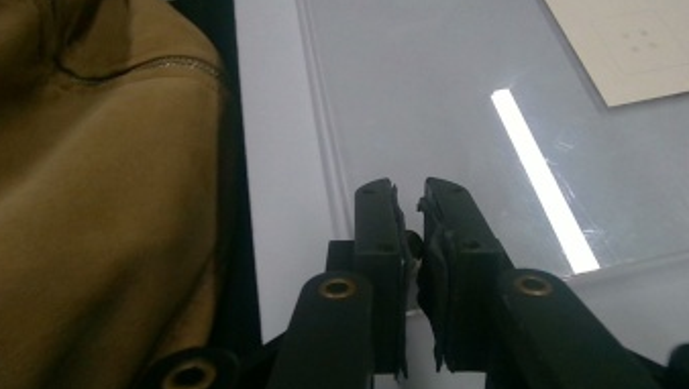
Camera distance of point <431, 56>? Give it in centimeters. 15.5 cm
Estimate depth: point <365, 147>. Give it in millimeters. 128 mm
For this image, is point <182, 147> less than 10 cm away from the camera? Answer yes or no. No
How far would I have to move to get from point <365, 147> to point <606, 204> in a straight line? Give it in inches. 2.5 in
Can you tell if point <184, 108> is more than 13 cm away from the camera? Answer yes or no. Yes
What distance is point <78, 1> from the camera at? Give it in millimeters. 220 mm
